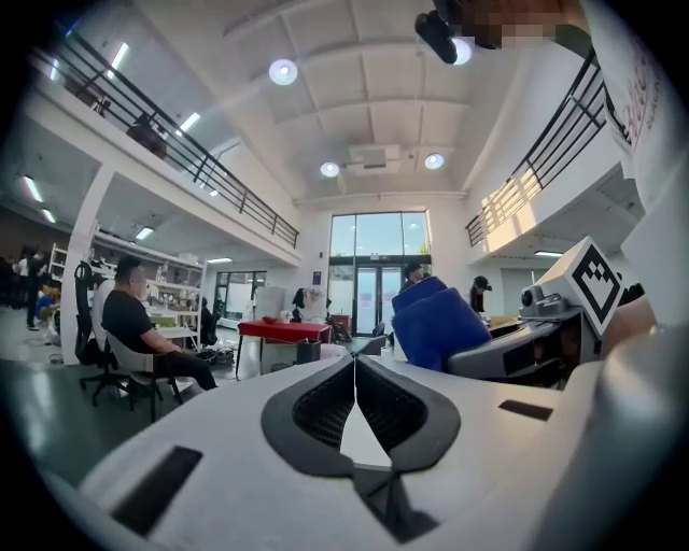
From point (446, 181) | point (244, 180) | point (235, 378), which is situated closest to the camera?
point (235, 378)

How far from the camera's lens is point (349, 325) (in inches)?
194.31

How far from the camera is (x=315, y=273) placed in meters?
5.552

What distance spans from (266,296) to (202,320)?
8.428 feet

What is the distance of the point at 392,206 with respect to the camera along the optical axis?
5652 mm

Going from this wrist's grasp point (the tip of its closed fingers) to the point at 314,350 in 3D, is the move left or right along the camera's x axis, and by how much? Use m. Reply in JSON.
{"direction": "left", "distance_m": 0.177}

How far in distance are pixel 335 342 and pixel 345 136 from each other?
20.254ft

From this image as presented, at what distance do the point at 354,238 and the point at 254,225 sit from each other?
11.064ft

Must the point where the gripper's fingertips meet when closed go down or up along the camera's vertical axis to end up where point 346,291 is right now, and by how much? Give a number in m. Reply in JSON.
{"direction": "down", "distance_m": 0.474}

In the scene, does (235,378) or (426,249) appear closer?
(235,378)

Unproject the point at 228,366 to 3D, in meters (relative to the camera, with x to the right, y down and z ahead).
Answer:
(-1.861, 1.387, 1.949)

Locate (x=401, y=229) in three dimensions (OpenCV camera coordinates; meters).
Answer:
(1.800, -1.657, 5.624)

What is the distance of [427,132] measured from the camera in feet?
12.614

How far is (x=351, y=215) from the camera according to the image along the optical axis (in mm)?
6004

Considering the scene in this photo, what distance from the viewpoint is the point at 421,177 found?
210.94 inches

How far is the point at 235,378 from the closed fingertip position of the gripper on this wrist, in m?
2.560

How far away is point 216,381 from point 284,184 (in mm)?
5718

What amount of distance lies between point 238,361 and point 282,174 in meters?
5.370

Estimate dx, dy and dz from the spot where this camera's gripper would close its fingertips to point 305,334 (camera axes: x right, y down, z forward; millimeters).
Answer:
(-549, 640, 1714)

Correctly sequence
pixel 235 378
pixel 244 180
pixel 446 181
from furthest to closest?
pixel 446 181
pixel 244 180
pixel 235 378

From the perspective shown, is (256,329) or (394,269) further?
(394,269)

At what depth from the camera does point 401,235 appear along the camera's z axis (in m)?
5.591

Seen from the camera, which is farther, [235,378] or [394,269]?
[394,269]

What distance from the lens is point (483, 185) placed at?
361.2 centimetres

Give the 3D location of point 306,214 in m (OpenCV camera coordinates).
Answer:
(-1.761, -2.405, 6.074)

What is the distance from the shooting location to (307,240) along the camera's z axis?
584.6 centimetres

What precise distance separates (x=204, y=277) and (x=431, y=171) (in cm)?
745.0
